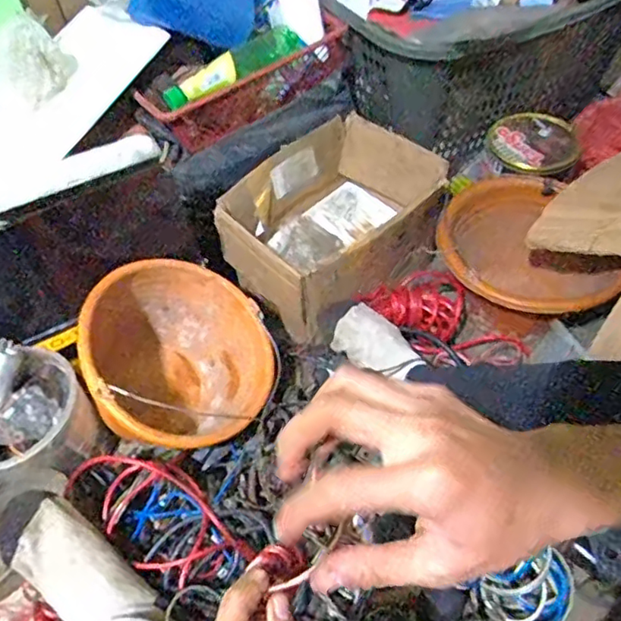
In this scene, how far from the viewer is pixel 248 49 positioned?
0.91 m

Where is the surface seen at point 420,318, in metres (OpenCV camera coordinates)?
(0.162, 0.012, 0.863)

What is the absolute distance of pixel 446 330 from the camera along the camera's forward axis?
2.859 ft

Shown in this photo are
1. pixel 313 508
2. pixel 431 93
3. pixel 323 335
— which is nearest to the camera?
pixel 313 508

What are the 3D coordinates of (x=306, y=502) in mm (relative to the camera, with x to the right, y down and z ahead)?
(-2, 87, 265)

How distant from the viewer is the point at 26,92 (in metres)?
0.76

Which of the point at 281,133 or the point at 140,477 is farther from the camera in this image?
the point at 281,133

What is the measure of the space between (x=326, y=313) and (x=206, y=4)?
50.2 cm

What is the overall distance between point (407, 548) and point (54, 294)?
0.66 metres

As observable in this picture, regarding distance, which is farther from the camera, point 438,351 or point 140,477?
point 438,351

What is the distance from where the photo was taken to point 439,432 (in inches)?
10.51

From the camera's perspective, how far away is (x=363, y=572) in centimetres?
26.4

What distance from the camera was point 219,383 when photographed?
2.811 ft

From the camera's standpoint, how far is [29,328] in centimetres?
76.6

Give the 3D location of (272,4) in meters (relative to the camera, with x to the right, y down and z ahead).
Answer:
(-0.064, -0.513, 0.979)

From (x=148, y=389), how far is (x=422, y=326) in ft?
1.33

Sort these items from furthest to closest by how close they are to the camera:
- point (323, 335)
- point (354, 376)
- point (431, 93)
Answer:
point (431, 93) → point (323, 335) → point (354, 376)

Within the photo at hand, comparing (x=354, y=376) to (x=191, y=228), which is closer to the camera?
(x=354, y=376)

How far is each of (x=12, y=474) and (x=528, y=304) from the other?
68.2cm

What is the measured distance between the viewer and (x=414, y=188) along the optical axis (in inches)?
37.03

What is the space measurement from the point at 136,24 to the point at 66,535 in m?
0.69

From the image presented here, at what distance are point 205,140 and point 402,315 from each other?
1.341 feet

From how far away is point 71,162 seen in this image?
2.124ft
